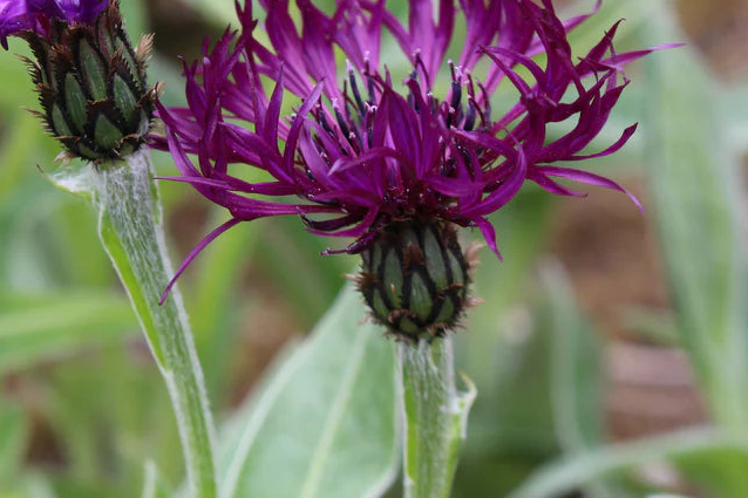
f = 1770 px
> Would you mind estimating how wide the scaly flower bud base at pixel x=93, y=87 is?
1.5 cm
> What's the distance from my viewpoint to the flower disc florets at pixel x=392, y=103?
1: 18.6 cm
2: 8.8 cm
1
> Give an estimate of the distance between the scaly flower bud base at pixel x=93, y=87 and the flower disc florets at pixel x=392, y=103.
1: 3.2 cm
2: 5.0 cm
1
